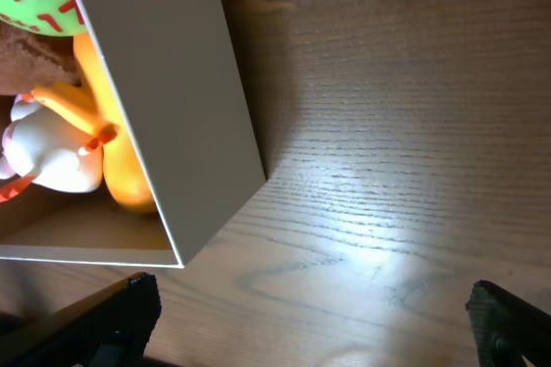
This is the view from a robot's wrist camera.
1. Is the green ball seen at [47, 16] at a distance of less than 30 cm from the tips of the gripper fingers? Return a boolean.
True
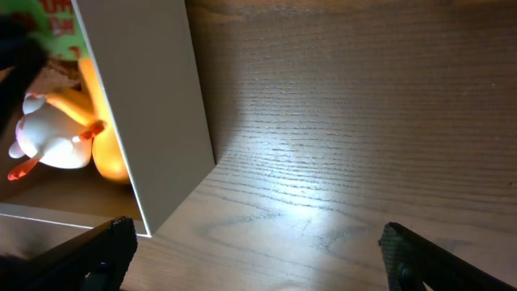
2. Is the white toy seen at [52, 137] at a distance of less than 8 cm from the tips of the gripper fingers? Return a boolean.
False
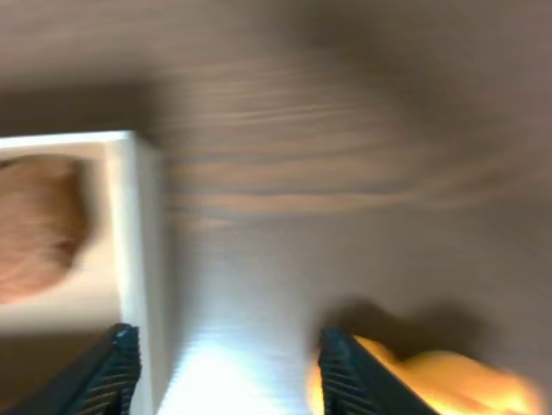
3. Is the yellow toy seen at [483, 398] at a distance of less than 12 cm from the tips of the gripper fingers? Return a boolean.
False
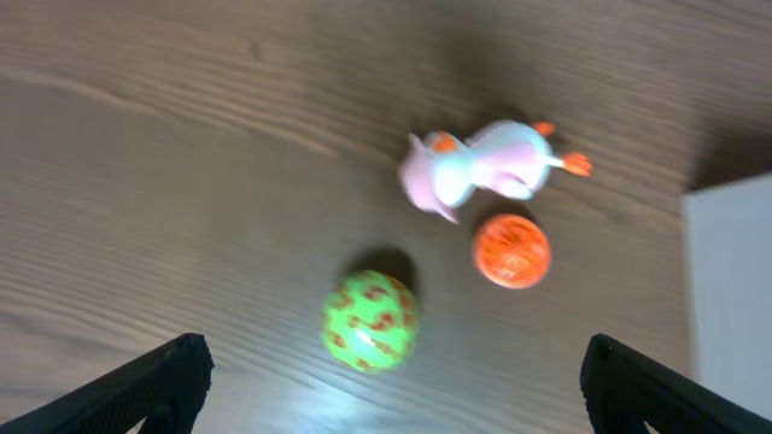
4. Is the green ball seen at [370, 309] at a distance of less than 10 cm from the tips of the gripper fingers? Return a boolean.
False
